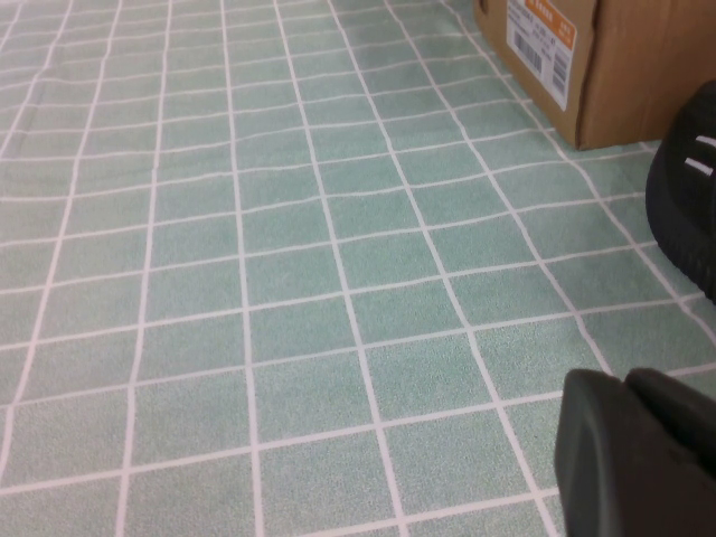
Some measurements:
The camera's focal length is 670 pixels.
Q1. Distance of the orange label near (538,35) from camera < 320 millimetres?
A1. No

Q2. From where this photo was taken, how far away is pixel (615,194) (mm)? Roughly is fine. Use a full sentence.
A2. The distance between the lens and pixel (615,194) is 368 millimetres.

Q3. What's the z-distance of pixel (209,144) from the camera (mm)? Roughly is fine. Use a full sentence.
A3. In this image, the depth of pixel (209,144) is roughly 439 millimetres.

